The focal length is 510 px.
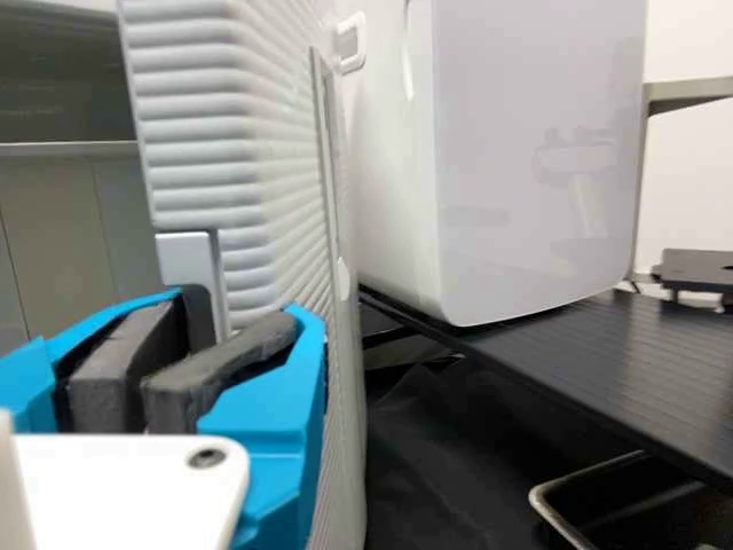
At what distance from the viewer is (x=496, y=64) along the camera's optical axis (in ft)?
1.353

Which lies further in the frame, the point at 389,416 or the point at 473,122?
the point at 389,416

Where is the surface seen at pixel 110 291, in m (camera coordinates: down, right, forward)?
(0.013, -0.153, 0.315)

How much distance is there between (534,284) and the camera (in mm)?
474

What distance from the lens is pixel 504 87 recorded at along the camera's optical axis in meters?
0.420

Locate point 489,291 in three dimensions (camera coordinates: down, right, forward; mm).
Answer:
(18, 112, 454)

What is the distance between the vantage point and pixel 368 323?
69.9 cm

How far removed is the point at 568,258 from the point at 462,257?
120 mm

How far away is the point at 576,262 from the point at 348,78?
28.1 centimetres

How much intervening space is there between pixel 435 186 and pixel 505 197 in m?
0.069

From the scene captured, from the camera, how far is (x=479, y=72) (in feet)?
1.338

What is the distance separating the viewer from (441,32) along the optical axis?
389 millimetres

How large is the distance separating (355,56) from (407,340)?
39.0 centimetres

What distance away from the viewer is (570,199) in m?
0.475

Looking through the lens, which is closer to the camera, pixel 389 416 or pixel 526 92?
pixel 526 92

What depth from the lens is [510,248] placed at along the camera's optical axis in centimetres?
45.4

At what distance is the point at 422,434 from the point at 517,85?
1.127ft

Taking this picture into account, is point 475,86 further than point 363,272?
No

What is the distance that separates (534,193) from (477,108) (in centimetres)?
9.5

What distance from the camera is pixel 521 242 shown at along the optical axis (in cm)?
45.8

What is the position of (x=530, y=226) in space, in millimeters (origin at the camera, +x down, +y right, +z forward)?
(-39, 149, 459)
